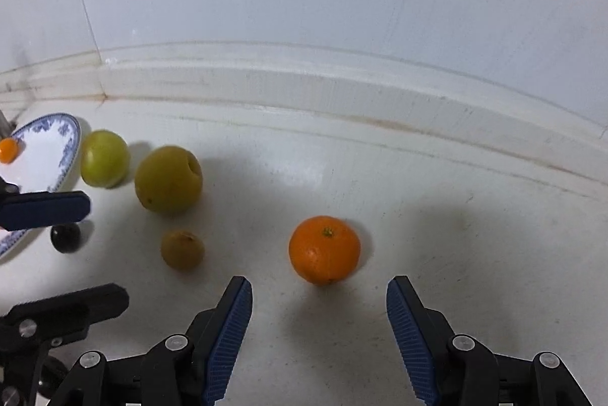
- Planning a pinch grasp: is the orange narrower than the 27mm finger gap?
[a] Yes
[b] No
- b
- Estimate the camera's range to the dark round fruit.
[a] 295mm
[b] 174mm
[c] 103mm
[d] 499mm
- b
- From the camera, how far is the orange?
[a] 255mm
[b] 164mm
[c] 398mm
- b
